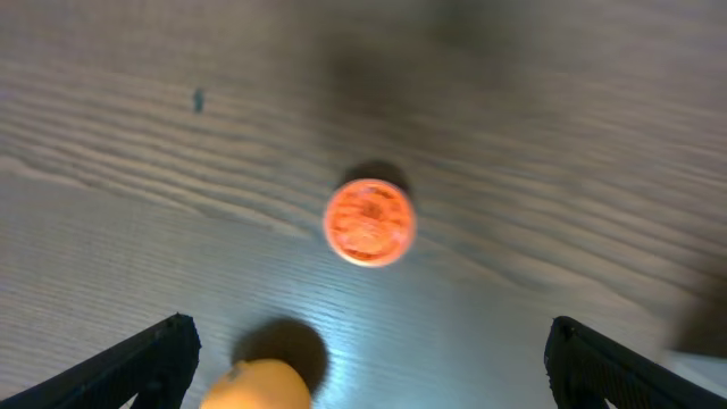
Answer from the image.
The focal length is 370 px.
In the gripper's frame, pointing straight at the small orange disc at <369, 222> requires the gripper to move down.
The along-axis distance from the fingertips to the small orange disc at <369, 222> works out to 4.8 in.
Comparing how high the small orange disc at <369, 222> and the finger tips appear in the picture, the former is higher.
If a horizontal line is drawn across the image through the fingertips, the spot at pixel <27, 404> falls below it.
